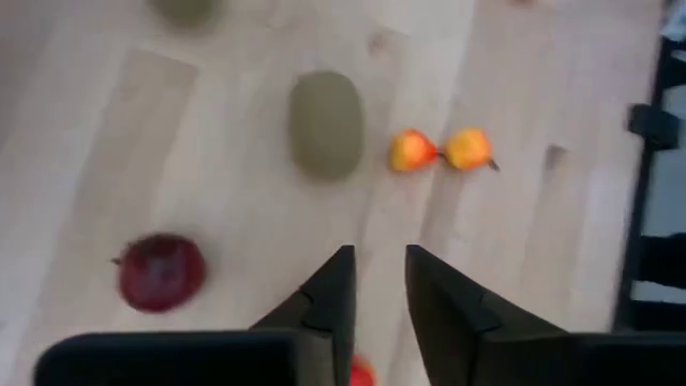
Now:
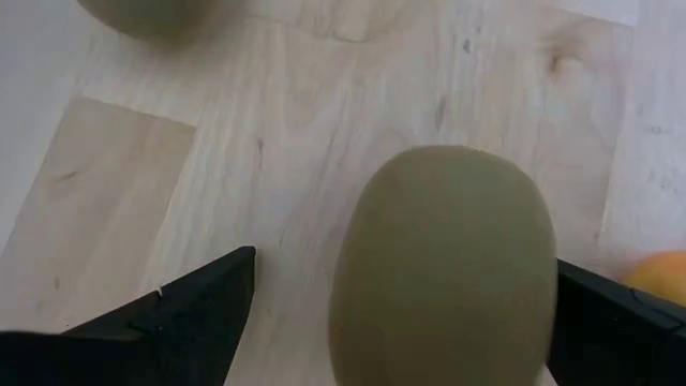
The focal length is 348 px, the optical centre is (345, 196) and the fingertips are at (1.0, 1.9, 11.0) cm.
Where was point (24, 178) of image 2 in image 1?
[104, 91]
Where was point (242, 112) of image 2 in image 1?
[220, 62]
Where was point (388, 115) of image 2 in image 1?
[291, 66]
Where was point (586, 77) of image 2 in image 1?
[387, 57]
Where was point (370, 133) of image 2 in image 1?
[282, 74]
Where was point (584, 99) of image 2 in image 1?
[385, 68]
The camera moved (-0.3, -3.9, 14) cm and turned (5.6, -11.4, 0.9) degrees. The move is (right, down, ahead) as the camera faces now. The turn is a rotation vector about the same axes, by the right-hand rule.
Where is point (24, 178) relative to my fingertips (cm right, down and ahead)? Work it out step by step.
In image 1: (104, 91)
Lens distortion: small
Corrected for the turn = (104, 91) rotated by (-5.6, 11.4, -0.9) degrees = (198, 139)
Shift in x = 198 - 24 = 174 px
Pixels from centre = 198 - 345 = -147 px
Depth = (focal length * move right - pixels from centre * move ahead) / shift = (348 * (-0.3) - (-147) * 14) / 174 = (-104.4 - (-2058)) / 174 = 1953.6 / 174 = 11.2 cm
Right of the camera ≈ -10.5 cm
Down from the camera ≈ -0.6 cm
Offset = (right, down, depth) - fingertips = (-10.5, -0.6, 11.2) - (1.0, 1.9, 11.0) = (-11.5, -2.5, 0.2) cm
Is that point where the fingertips would close? no
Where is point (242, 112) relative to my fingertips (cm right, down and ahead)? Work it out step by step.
In image 1: (220, 62)
Lens distortion: small
Corrected for the turn = (220, 62) rotated by (-5.6, 11.4, -0.9) degrees = (295, 107)
Shift in x = 295 - 242 = 53 px
Pixels from centre = 295 - 345 = -50 px
Depth = (focal length * move right - pixels from centre * move ahead) / shift = (348 * (-0.3) - (-50) * 14) / 53 = (-104.4 - (-700)) / 53 = 595.6 / 53 = 11.2 cm
Right of the camera = (x - centre x) * depth / focal length = (242 - 345) * 11.2 / 348 = -3.3 cm
Down from the camera = (y - centre y) * depth / focal length = (112 - 196) * 11.2 / 348 = -2.7 cm
Offset = (right, down, depth) - fingertips = (-3.3, -2.7, 11.2) - (1.0, 1.9, 11.0) = (-4.3, -4.6, 0.2) cm
Is that point where the fingertips would close? no
